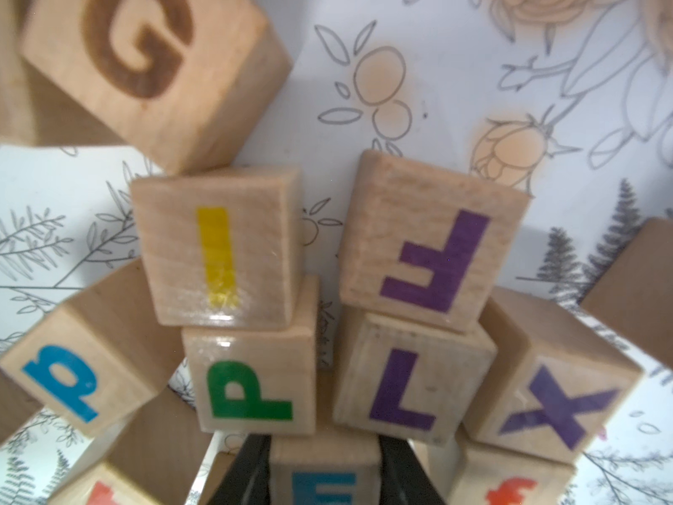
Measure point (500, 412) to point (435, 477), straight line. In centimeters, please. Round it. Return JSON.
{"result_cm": 3}
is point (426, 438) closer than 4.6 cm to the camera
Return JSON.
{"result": false}
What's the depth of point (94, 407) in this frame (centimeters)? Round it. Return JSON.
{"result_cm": 7}
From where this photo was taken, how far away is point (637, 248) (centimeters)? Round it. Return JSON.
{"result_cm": 8}
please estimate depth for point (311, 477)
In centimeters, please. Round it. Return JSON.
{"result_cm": 7}
